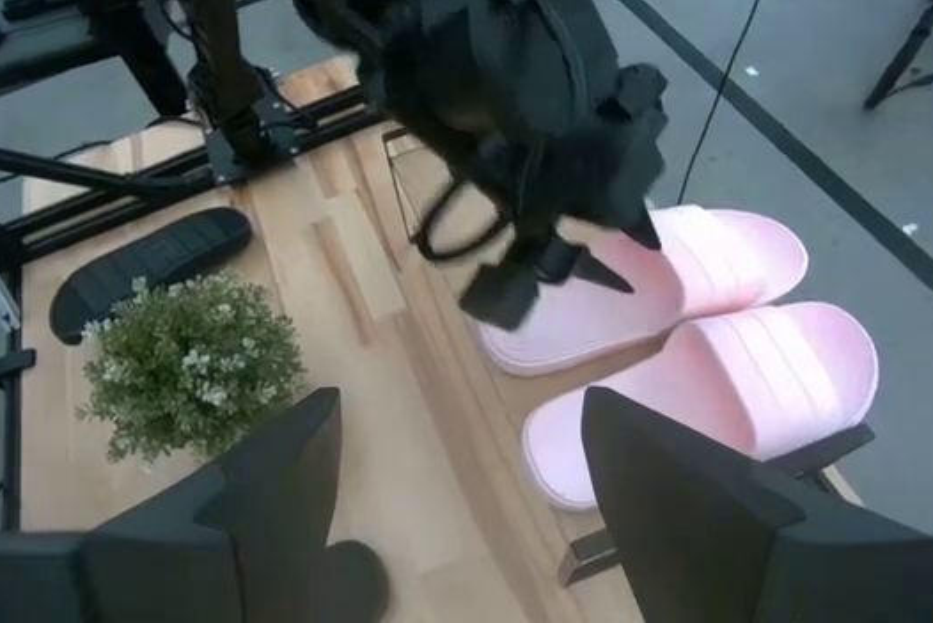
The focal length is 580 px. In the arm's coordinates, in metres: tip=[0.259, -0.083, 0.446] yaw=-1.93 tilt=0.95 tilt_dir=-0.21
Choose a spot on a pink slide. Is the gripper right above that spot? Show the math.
Pink slide: pixel (761, 375)
Spot straight below the gripper: (530, 616)
Offset right in the image ≈ 0.158 m
Offset up in the image ≈ 0.113 m
Image right, in the arm's axes = (cos(yaw), sin(yaw)) = (cos(-1.93), sin(-1.93)) = (-0.352, -0.936)
Image up, in the arm's axes = (-sin(yaw), cos(yaw)) = (0.936, -0.352)
Move = offset right × image right + offset up × image up = 0.158 × (-0.352, -0.936) + 0.113 × (0.936, -0.352) = (0.050, -0.188) m
New position = tip + move = (0.259, -0.083) + (0.050, -0.188) = (0.309, -0.271) m
Distance to move = √(0.050² + (-0.188)²) = 0.195 m
Lined up (within 0.02 m)? 0.195 ≥ 0.02, so no
